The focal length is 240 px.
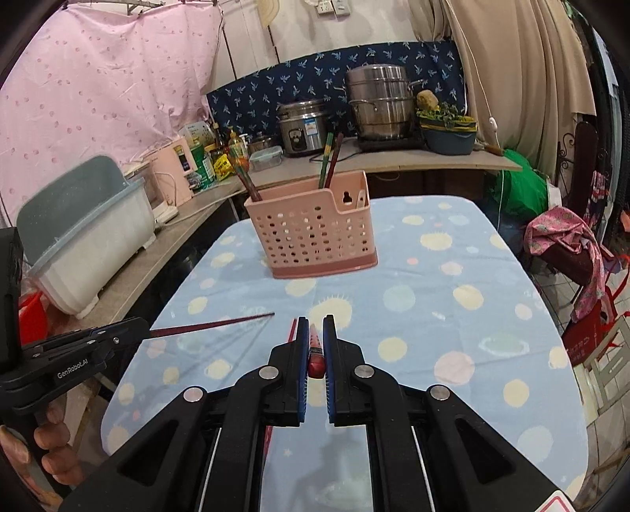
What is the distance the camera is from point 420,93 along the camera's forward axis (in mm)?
800

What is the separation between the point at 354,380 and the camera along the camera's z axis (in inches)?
2.82

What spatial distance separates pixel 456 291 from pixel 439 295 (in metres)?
0.028

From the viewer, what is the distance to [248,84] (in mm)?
1047

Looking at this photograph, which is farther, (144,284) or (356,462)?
(144,284)

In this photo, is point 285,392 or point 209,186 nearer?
point 285,392

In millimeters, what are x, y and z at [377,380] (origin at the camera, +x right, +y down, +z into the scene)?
(19, 36, 69)

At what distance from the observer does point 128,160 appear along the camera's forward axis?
679 mm

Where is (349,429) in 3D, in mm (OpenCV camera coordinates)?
(33, 167, 204)

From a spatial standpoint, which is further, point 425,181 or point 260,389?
point 425,181

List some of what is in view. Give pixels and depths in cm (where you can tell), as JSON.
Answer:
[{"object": "rice cooker", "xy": [303, 126], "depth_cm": 93.4}, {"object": "bright red chopstick", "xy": [315, 347]}, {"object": "basket", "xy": [315, 232], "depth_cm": 36.3}]

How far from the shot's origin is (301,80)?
3.326 ft

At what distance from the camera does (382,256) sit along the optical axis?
41.0 cm

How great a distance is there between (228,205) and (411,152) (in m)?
0.735

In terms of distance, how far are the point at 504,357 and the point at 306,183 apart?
37.6 centimetres

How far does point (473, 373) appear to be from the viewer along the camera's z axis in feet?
0.684

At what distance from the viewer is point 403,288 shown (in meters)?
0.339

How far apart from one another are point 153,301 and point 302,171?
71.2cm
